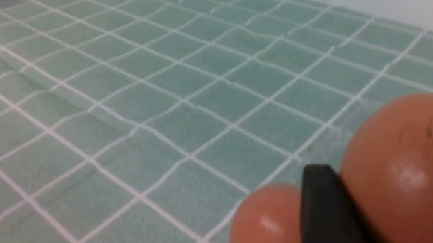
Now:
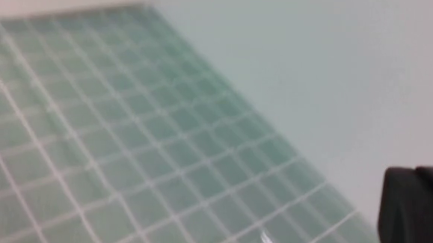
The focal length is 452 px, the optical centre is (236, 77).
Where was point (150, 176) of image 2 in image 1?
[181, 93]
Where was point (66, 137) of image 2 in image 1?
[53, 88]
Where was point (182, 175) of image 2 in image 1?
[224, 79]
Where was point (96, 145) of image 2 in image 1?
[95, 84]
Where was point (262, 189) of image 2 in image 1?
[343, 61]
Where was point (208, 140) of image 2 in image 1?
[245, 37]
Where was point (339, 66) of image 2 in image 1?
out of view
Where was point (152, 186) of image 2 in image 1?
[188, 102]
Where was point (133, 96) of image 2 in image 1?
[132, 28]
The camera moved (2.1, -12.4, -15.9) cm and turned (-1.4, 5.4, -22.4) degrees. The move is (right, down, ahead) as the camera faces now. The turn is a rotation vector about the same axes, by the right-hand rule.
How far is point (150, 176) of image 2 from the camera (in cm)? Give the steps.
Same point in image 1: (181, 93)
Lens distortion: small
With the camera's turn undone = (181, 93) rotated by (1.4, -5.4, 22.4) degrees = (138, 52)
Shift in y = 52 - 176 = -124 px
Pixels from centre = 52 - 77 = -25 px
Depth = (focal length · move down - pixels from centre · move ahead) / shift = (452 · (-12.4) - (-25) · (-15.9)) / (-124) = (-5604.8 - 397.5) / (-124) = -6002.3 / (-124) = 48.4 cm
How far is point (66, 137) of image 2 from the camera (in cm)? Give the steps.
Same point in image 1: (53, 88)
Lens distortion: small
With the camera's turn undone = (53, 88) rotated by (1.4, -5.4, 22.4) degrees = (14, -5)
Shift in y = -5 - 137 = -142 px
Pixels from centre = -5 - 77 = -82 px
Depth = (focal length · move down - pixels from centre · move ahead) / shift = (452 · (-12.4) - (-82) · (-15.9)) / (-142) = (-5604.8 - 1303.8) / (-142) = -6908.6 / (-142) = 48.7 cm
